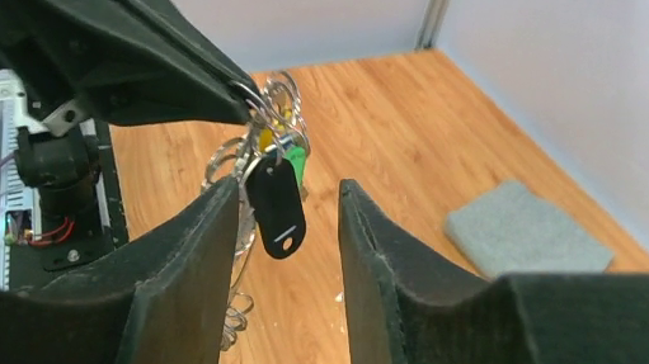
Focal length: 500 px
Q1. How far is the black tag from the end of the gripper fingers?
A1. About 4.9 cm.

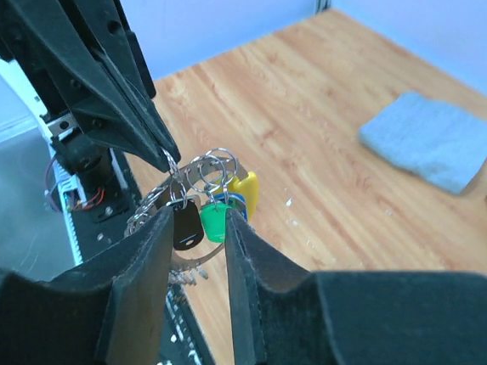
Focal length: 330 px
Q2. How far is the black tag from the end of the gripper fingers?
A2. About 4.7 cm.

